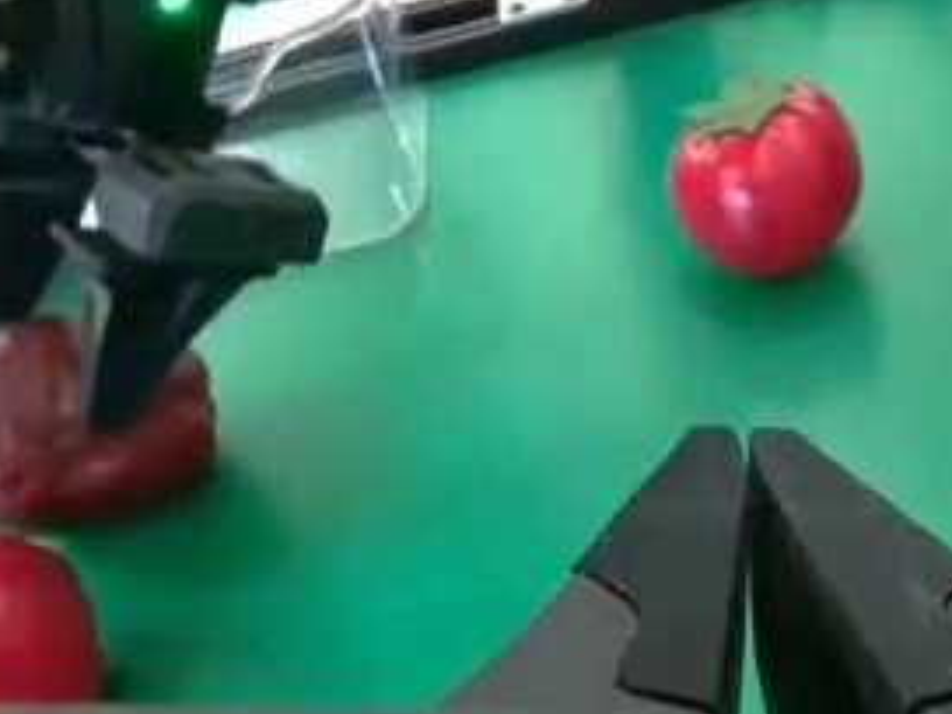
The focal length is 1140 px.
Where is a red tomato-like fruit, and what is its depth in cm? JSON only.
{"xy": [768, 180], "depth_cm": 37.8}
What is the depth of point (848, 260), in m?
0.413
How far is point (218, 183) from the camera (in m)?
0.295
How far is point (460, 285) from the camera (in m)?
0.455
